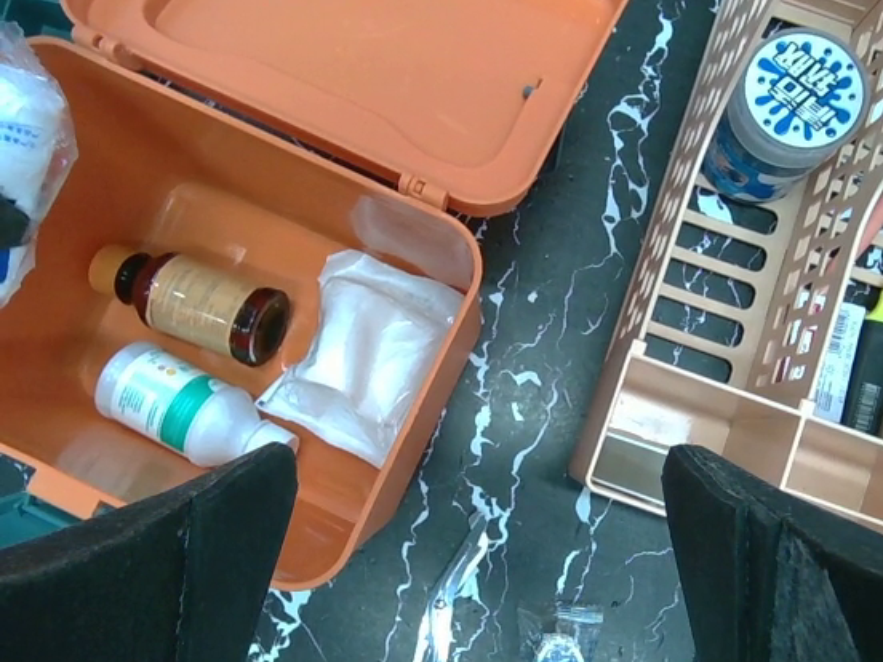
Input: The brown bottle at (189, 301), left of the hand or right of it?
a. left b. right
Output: a
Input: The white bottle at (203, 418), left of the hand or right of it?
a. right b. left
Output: b
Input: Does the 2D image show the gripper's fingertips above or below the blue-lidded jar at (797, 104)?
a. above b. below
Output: b
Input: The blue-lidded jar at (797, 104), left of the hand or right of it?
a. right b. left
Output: a
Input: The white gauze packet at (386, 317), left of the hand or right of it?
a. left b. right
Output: a
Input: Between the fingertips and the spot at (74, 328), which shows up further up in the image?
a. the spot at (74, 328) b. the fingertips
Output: a
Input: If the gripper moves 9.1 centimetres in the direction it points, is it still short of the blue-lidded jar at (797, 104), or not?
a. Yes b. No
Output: a
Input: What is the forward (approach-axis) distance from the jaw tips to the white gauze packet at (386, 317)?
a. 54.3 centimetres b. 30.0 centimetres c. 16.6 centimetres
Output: c
